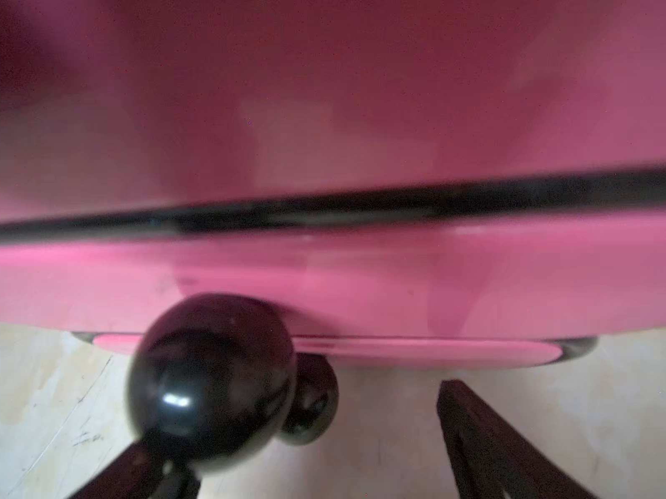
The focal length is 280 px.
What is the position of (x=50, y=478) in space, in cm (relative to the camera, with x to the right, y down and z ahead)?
(-14.8, 11.1, 14.1)

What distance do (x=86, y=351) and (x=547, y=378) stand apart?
0.836 ft

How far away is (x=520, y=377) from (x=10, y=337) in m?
0.312

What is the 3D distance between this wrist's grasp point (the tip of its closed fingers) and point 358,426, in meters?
0.047

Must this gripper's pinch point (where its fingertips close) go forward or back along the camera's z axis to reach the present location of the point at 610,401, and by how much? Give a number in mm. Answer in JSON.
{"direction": "forward", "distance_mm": 27}

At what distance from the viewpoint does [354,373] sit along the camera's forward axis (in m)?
0.141

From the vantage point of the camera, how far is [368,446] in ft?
0.419

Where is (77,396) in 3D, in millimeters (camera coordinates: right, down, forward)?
(-150, 80, 159)

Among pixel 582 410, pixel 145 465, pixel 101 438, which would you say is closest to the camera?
pixel 145 465

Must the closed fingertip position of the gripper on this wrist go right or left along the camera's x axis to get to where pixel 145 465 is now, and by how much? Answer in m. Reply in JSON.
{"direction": "left", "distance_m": 0.041}

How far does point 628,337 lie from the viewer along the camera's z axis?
0.132 meters

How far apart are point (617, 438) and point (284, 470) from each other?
0.455 ft

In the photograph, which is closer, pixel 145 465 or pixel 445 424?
pixel 145 465

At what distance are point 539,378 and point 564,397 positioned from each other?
0.034 feet

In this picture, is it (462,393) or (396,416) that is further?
(396,416)

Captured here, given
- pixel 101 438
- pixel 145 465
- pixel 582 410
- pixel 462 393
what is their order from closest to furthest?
pixel 145 465 < pixel 462 393 < pixel 582 410 < pixel 101 438

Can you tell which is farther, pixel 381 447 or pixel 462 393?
pixel 381 447

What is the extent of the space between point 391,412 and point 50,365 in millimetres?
209

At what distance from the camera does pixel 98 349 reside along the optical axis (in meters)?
0.171

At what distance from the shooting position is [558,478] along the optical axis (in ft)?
0.204

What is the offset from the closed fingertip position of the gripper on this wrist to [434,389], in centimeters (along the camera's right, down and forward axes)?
(5.0, 1.2, 3.8)

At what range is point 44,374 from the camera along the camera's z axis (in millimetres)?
168

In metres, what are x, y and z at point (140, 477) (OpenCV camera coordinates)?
(-0.045, 0.049, 0.064)

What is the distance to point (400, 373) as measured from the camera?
138 millimetres

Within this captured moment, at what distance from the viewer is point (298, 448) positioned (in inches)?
5.18

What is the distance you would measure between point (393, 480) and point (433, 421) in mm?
29

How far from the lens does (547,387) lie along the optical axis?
5.05 inches
